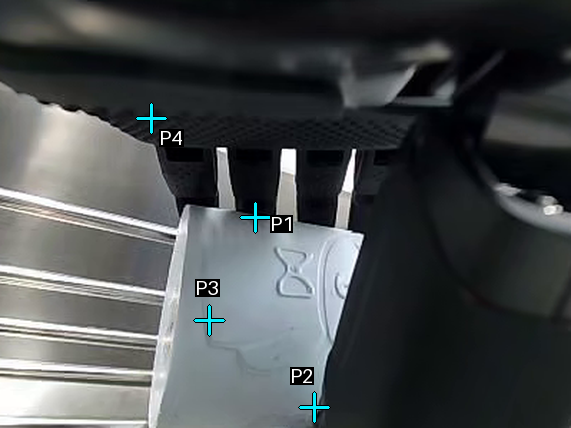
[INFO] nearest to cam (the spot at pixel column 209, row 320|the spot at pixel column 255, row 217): The spot at pixel column 209, row 320.
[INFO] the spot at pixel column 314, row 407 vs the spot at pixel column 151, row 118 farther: The spot at pixel column 314, row 407.
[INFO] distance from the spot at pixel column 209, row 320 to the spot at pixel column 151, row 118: 4.9 cm.
